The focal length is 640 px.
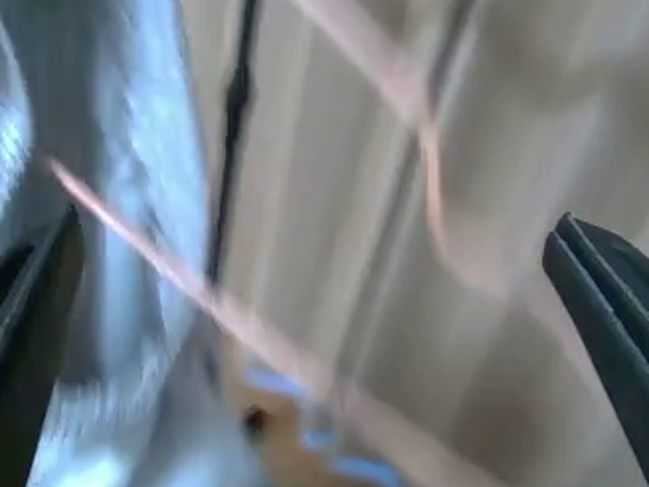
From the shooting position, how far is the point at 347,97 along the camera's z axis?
0.94 m

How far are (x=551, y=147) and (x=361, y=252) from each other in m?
0.34

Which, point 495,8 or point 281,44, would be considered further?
point 281,44

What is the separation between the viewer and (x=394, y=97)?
2.691 ft

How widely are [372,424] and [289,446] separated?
0.636 feet

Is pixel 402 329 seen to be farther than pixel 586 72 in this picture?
Yes

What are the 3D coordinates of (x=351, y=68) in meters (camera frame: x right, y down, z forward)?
(0.036, -0.244, 0.914)

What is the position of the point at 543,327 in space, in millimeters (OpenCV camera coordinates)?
(281, 110, 855)

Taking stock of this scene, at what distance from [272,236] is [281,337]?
269mm

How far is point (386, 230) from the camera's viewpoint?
3.007 ft

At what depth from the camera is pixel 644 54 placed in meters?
0.62

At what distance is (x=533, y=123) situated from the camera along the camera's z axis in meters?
0.74

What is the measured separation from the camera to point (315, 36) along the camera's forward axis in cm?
89.1

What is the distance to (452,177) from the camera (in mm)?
842

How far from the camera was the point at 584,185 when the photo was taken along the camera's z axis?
2.351 feet

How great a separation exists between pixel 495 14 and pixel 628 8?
139mm

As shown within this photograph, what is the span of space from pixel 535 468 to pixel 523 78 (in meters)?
0.55

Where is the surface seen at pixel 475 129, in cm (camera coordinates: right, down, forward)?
(18.0, -13.6, 79.5)

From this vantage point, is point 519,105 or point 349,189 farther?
point 349,189

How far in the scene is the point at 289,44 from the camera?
0.91 m

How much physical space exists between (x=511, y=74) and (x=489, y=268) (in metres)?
0.25
